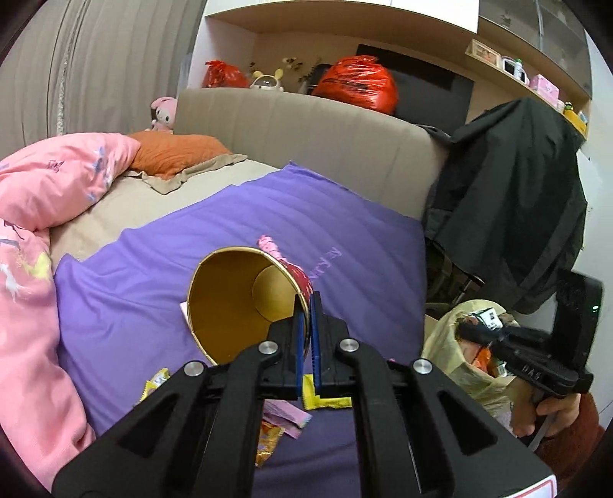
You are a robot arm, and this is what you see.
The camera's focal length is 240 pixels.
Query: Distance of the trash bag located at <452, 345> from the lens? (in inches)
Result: The trash bag located at <452, 345> sits 11.7 inches from the camera.
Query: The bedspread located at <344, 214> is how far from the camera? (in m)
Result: The bedspread located at <344, 214> sits 0.672 metres from the camera.
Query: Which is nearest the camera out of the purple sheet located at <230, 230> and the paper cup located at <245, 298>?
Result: Of the purple sheet located at <230, 230> and the paper cup located at <245, 298>, the one in front from the camera's view is the paper cup.
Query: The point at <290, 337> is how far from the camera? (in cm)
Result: In camera coordinates, the point at <290, 337> has a depth of 8.5 centimetres.
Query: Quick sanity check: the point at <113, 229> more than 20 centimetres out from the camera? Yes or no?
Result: yes
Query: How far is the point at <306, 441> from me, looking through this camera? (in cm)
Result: Measured from the camera, the point at <306, 441> is 19.3 centimetres away.
